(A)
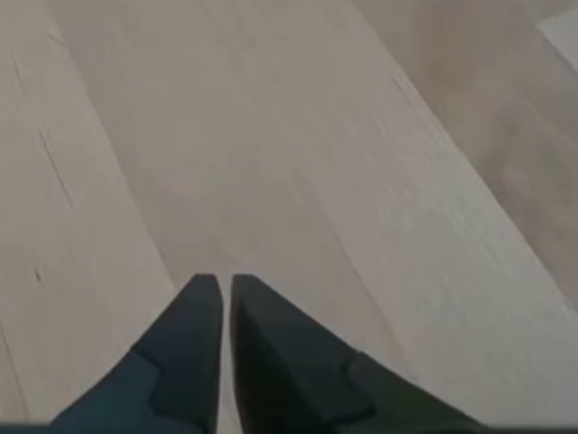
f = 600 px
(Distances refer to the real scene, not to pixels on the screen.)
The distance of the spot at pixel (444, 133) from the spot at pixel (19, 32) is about 14.2 centimetres.
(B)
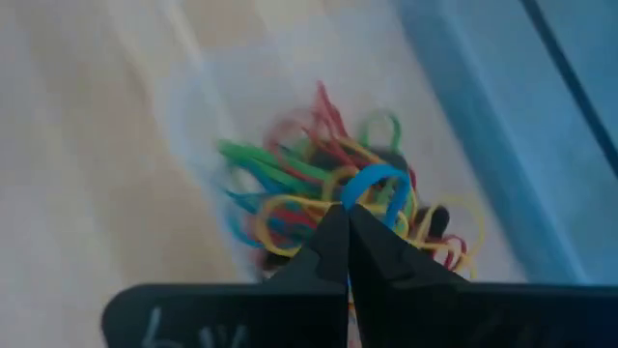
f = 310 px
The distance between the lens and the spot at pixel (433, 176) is 22.8 centimetres.
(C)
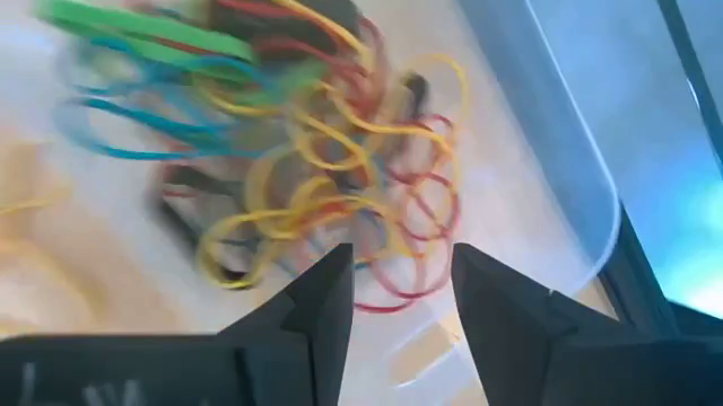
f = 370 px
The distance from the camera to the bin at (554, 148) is 21.2 centimetres.
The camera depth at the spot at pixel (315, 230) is 17.8 centimetres.
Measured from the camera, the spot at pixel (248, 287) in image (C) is 17.4 centimetres away.
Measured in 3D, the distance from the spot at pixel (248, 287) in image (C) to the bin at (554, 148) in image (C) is 18.5 centimetres.
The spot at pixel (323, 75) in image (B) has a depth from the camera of 22.2 centimetres.
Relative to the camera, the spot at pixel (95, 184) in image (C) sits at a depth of 15.6 centimetres.
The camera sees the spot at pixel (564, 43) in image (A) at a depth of 21.5 centimetres.
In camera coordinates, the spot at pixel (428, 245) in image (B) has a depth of 19.4 centimetres.
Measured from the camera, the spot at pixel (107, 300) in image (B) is 17.7 centimetres away.
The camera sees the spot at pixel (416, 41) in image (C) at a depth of 18.6 centimetres.
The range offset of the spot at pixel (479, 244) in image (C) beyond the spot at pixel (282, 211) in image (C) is 4.0 centimetres.
